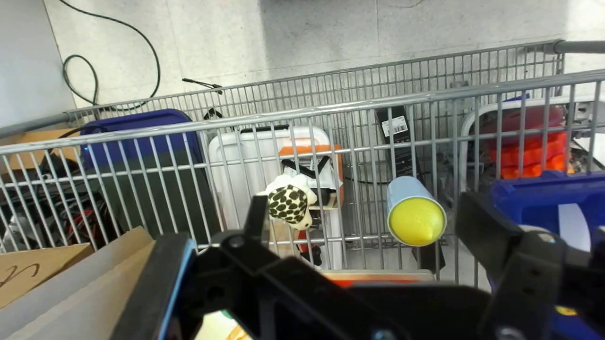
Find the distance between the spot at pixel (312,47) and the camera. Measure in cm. 99.9
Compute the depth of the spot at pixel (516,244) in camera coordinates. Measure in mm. 121
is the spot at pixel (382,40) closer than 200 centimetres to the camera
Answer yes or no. yes
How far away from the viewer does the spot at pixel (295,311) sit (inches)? 3.3
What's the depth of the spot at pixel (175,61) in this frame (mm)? 1073
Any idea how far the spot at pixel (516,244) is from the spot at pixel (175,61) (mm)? 1120
